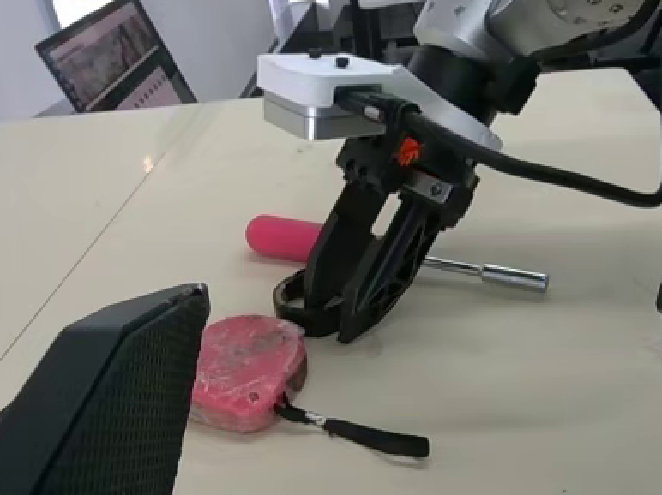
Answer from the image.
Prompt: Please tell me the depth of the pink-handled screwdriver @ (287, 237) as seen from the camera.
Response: Around 38.1 centimetres.

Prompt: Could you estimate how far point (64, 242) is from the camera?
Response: I'd estimate 46.5 centimetres.

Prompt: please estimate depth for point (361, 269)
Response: 30.7 centimetres, roughly.

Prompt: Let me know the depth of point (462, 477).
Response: Somewhere near 25.2 centimetres.

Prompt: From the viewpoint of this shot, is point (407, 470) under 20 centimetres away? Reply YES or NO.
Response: NO

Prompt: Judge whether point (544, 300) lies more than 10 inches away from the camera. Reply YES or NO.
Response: YES

